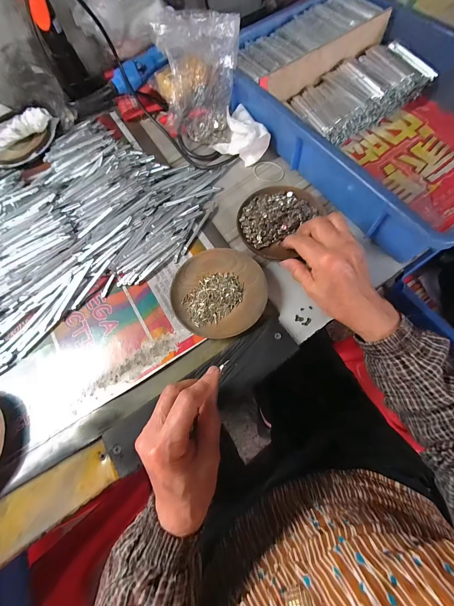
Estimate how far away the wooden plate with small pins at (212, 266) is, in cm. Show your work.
Endpoints: (170, 293), (268, 293)
Physical span ≈ 12.2 cm
Apparent span = 268 - 170 = 98 px
Focal length ≈ 250 px
Depth = focal length * physical span / apparent span = 250 * 12.2 / 98 = 31.1 cm
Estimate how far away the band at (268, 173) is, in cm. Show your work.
Endpoints: (253, 172), (284, 172)
Physical span ≈ 4.9 cm
Apparent span = 284 - 253 = 31 px
Depth = focal length * physical span / apparent span = 250 * 4.9 / 31 = 39.5 cm
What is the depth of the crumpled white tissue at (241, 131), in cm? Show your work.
Endpoints: (244, 107), (220, 153)
Physical span ≈ 8.0 cm
Apparent span = sqrt((244 - 220)^2 + (153 - 107)^2) = 52 px
Depth = focal length * physical span / apparent span = 250 * 8.0 / 52 = 38.5 cm
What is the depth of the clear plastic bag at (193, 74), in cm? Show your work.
Endpoints: (198, 10), (198, 144)
Physical span ≈ 19.4 cm
Apparent span = 144 - 10 = 134 px
Depth = focal length * physical span / apparent span = 250 * 19.4 / 134 = 36.2 cm
